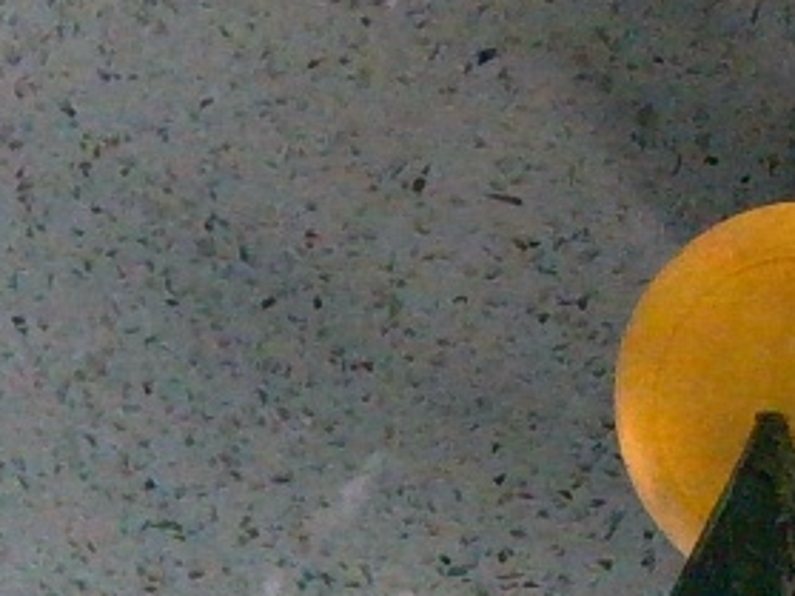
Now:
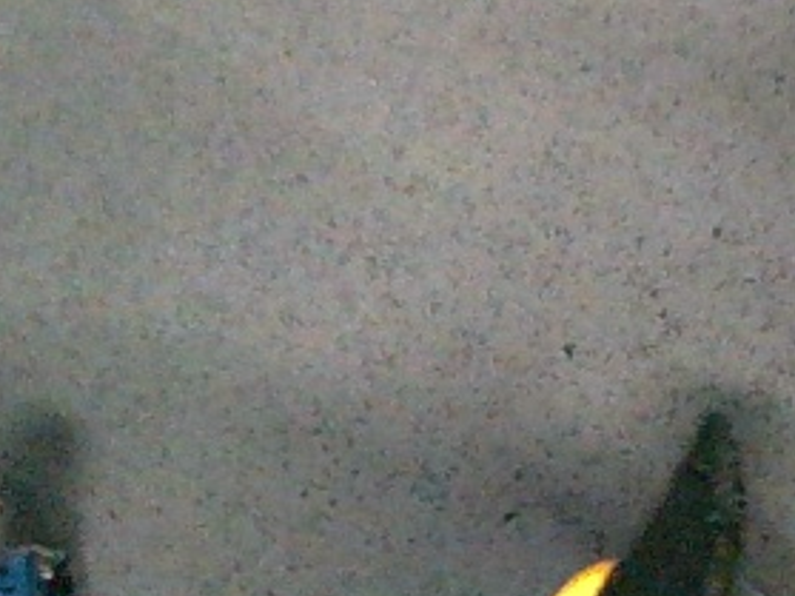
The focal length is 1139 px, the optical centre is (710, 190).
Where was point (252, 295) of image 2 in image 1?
out of view
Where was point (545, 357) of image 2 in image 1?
out of view
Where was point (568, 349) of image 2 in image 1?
out of view
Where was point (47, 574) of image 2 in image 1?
out of view
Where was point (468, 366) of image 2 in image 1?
out of view
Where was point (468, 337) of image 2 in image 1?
out of view
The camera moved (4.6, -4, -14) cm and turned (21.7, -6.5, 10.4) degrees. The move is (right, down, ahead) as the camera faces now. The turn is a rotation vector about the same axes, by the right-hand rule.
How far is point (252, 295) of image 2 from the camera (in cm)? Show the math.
In image 1: out of view, so can't triangulate
Estimated depth ≈ 39.5 cm
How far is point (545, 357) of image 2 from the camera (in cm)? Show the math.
In image 1: out of view, so can't triangulate
Estimated depth ≈ 34.4 cm
